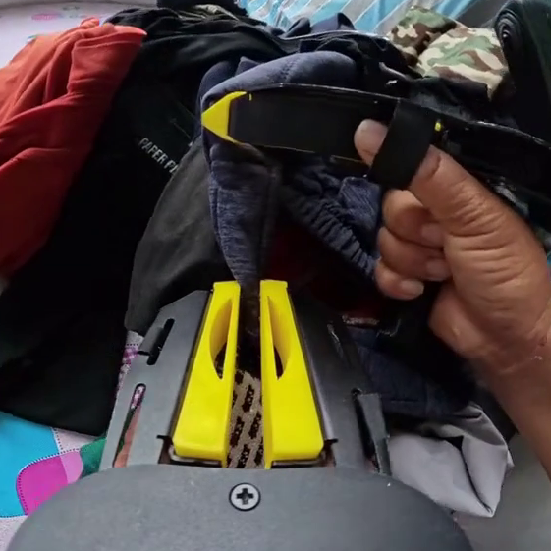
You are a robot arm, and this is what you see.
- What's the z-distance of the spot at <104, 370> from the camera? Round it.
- approx. 26 centimeters
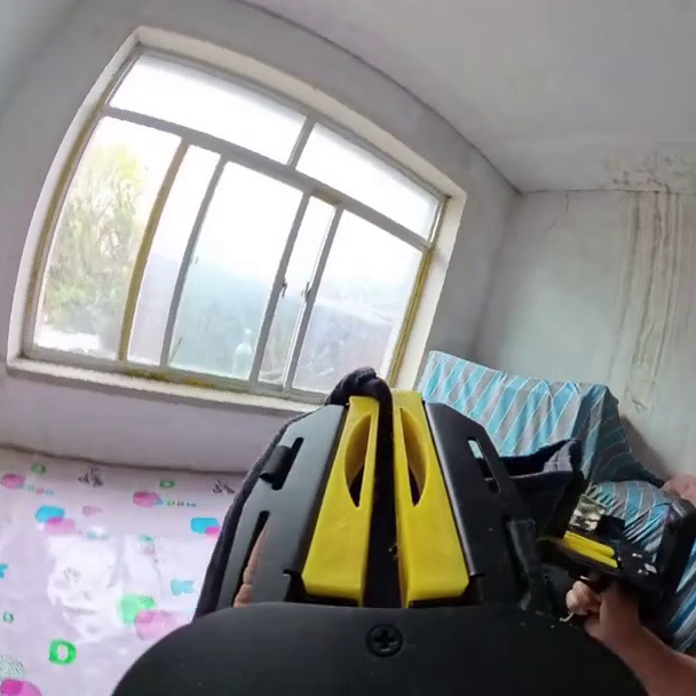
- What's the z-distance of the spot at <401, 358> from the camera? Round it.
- approx. 247 centimeters
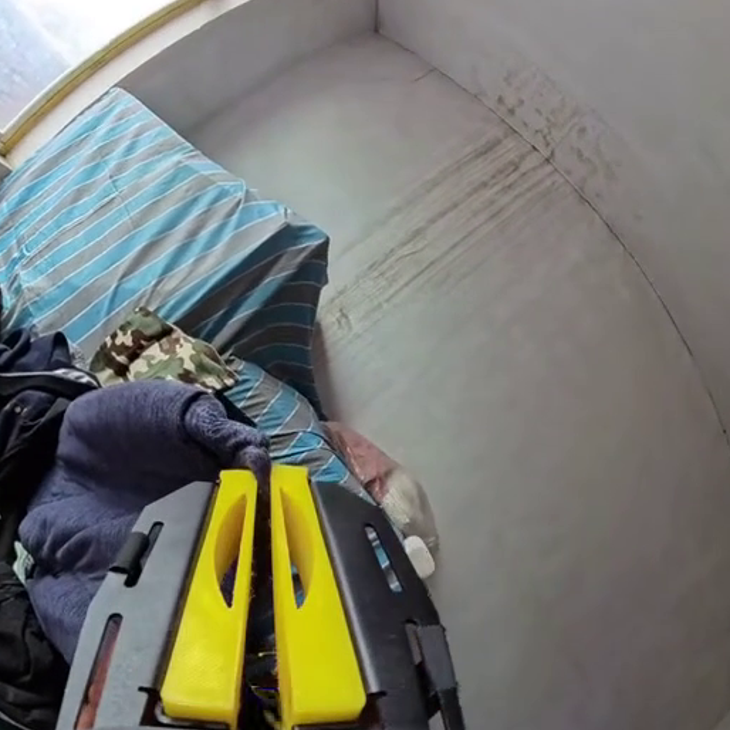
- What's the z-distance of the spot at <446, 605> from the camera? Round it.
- approx. 155 centimeters
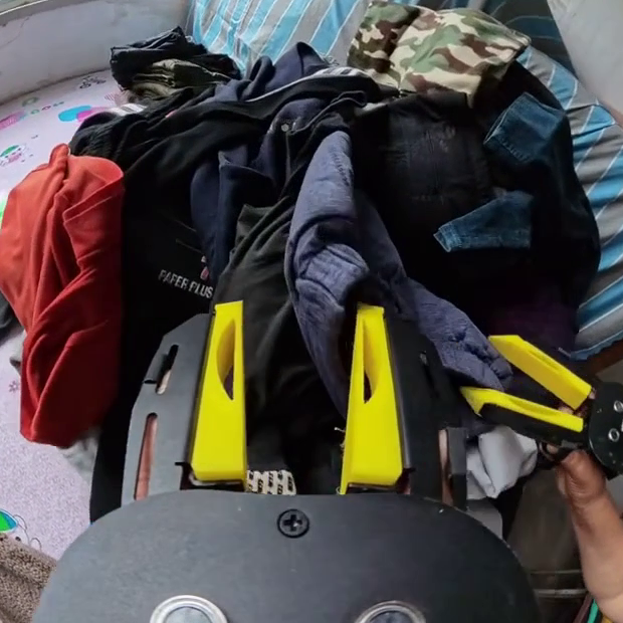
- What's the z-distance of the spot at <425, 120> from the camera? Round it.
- approx. 36 centimeters
